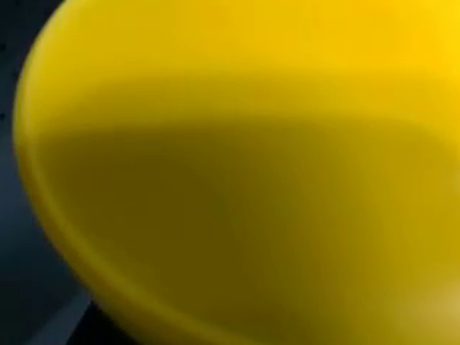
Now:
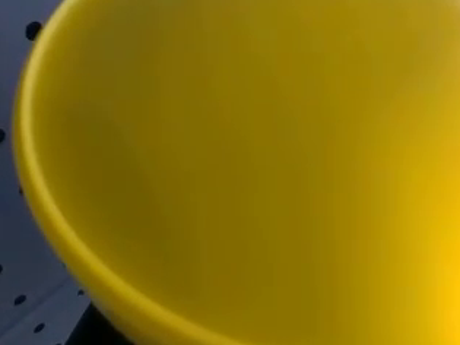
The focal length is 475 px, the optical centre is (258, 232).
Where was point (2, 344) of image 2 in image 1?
[3, 82]
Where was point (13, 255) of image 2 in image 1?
[7, 20]
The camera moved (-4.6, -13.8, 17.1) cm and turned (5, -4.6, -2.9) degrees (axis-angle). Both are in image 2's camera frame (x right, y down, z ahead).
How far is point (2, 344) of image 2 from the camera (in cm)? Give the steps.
Same point in image 1: (3, 82)
Lens distortion: small
Corrected for the turn = (3, 82) rotated by (-5, 4.6, 2.9) degrees = (62, 120)
Disparity in y = 120 − 344 = -224 px
Pixels from centre = 120 − 232 = -112 px
Depth = (focal length × move down − pixels from centre × move ahead) ÷ disparity = (475 × (-13.8) − (-112) × 17.1) ÷ (-224) = (-6555 − (-1915.2)) ÷ (-224) = -4639.8 ÷ (-224) = 20.7 cm
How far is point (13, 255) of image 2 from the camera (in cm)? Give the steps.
Same point in image 1: (7, 20)
Lens distortion: small
Corrected for the turn = (7, 20) rotated by (-5, 4.6, 2.9) degrees = (71, 64)
Disparity in y = 64 − 255 = -191 px
Pixels from centre = 64 − 232 = -168 px
Depth = (focal length × move down − pixels from centre × move ahead) ÷ disparity = (475 × (-13.8) − (-168) × 17.1) ÷ (-191) = (-6555 − (-2872.8)) ÷ (-191) = -3682.2 ÷ (-191) = 19.3 cm
